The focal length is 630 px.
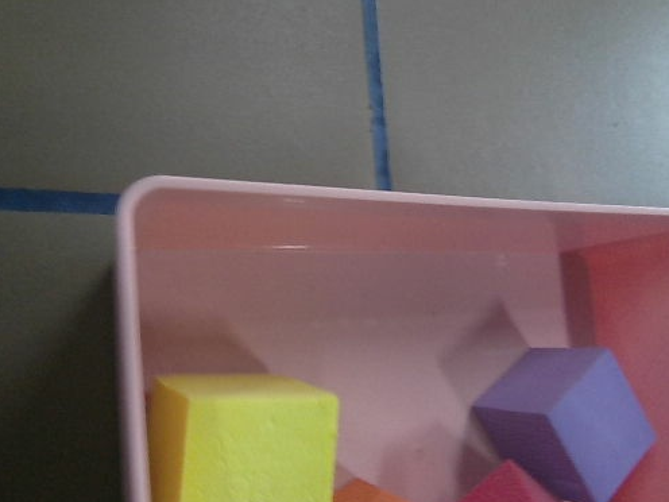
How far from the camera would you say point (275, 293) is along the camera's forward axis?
0.329 metres

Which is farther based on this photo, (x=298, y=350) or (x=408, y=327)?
(x=408, y=327)

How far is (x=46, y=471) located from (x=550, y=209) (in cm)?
25.3

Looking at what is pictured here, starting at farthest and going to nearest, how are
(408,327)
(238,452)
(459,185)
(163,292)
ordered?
1. (459,185)
2. (408,327)
3. (163,292)
4. (238,452)

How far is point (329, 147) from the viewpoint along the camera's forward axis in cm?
35.5

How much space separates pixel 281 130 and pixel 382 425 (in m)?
0.172

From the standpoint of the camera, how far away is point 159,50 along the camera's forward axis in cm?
32.3

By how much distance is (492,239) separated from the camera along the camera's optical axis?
13.71 inches

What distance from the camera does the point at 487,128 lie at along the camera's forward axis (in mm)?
402

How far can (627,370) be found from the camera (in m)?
0.399

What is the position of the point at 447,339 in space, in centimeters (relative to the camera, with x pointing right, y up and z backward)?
(6.7, -5.3, -37.1)

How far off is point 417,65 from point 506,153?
81 mm

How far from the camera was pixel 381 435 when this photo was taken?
345 mm

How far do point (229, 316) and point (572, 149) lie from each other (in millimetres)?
267

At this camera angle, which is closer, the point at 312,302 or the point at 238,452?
the point at 238,452

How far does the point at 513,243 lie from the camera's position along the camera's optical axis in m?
0.368

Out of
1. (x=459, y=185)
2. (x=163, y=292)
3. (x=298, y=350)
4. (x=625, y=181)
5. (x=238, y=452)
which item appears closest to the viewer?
(x=238, y=452)

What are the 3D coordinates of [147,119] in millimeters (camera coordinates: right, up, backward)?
(-92, 65, -315)

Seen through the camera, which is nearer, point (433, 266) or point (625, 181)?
point (433, 266)

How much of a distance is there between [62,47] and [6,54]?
25mm

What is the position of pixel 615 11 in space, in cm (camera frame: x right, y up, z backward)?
(21.3, 18.1, -46.9)

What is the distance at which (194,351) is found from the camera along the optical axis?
30.8cm

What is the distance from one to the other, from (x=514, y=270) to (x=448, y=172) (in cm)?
7.7
